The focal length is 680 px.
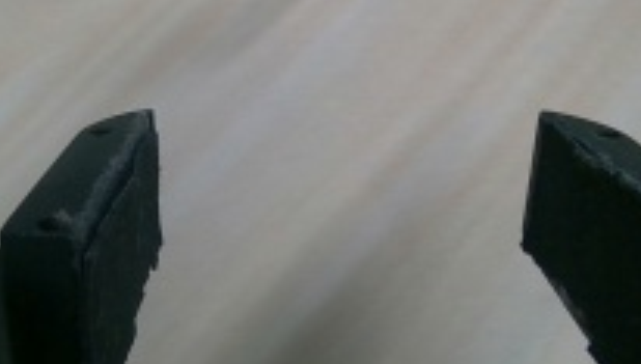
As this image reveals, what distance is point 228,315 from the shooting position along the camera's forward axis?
5.54 inches

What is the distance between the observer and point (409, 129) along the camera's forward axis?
0.159 meters

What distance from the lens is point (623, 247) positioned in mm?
80

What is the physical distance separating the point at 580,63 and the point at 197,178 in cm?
9.9

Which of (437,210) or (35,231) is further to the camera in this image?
(437,210)

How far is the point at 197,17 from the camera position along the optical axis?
16.6 centimetres

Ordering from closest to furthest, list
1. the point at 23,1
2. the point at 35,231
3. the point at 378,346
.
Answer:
the point at 35,231 → the point at 378,346 → the point at 23,1

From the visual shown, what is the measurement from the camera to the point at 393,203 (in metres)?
0.153

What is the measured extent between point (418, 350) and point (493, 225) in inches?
1.28

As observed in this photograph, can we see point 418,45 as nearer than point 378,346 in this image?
No

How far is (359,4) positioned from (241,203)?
0.061 meters

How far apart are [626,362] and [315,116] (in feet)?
0.305

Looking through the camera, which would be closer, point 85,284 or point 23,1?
point 85,284

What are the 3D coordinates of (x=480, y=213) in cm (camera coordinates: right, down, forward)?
(3.5, 0.7, 15.4)

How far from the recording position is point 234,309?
141 mm

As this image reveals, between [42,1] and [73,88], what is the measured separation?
0.027 m

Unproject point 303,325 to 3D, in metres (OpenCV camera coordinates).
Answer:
(-0.004, 0.029, 0.142)

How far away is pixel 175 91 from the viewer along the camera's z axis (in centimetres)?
15.8

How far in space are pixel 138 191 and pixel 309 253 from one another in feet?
0.214

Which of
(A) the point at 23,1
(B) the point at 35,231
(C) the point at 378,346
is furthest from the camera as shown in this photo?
(A) the point at 23,1

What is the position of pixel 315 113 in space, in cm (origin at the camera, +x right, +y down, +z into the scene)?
(-0.1, -1.6, 15.9)

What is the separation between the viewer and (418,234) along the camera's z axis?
0.151 metres

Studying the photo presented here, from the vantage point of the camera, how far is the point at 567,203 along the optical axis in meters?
0.091
